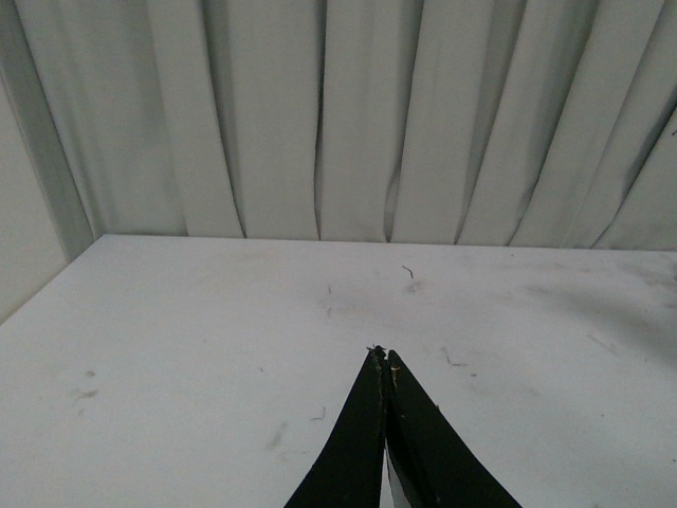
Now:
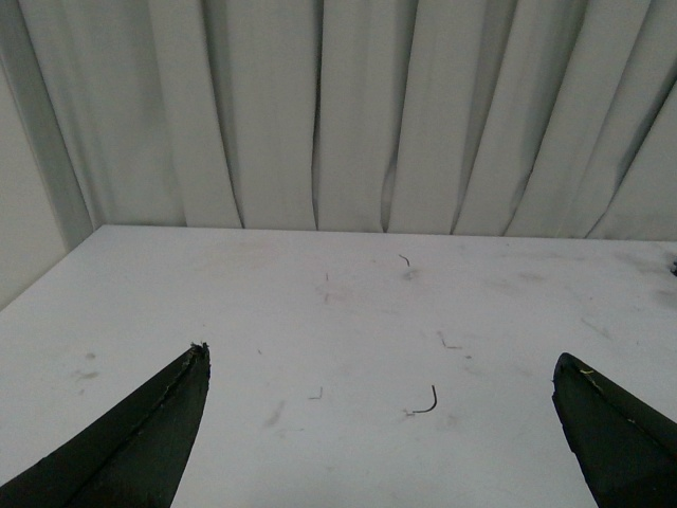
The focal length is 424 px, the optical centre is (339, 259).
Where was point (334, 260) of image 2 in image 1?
[337, 272]
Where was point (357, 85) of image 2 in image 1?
[360, 95]
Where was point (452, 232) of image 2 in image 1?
[456, 242]
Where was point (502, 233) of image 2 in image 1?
[507, 243]
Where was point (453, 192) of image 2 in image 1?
[457, 202]
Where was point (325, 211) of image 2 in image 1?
[327, 220]
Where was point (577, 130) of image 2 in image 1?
[584, 141]
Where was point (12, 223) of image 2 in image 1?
[10, 236]
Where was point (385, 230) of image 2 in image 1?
[388, 240]
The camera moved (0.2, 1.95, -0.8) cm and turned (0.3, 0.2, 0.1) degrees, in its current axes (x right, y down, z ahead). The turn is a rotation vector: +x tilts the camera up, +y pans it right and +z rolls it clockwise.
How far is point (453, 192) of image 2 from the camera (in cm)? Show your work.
Same point in image 1: (457, 202)
Lens distortion: small
With the camera's turn undone = (457, 202) rotated by (-0.3, -0.2, -0.1) degrees = (455, 204)
Disparity in y = 204 - 192 = 12 px
Pixels from centre = 204 - 259 = -55 px
Depth = (focal length · move down - pixels from centre · move ahead) / disparity = (424 · 1.95 - (-55) · (-0.8)) / 12 = (826.8 - 44) / 12 = 782.8 / 12 = 65.2 cm
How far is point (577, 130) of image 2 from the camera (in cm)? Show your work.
Same point in image 1: (584, 141)
Lens distortion: small
With the camera's turn undone = (584, 141) rotated by (-0.3, -0.2, -0.1) degrees = (581, 143)
Disparity in y = 143 - 130 = 13 px
Pixels from centre = 143 - 259 = -116 px
Depth = (focal length · move down - pixels from centre · move ahead) / disparity = (424 · 1.95 - (-116) · (-0.8)) / 13 = (826.8 - 92.8) / 13 = 734 / 13 = 56.5 cm
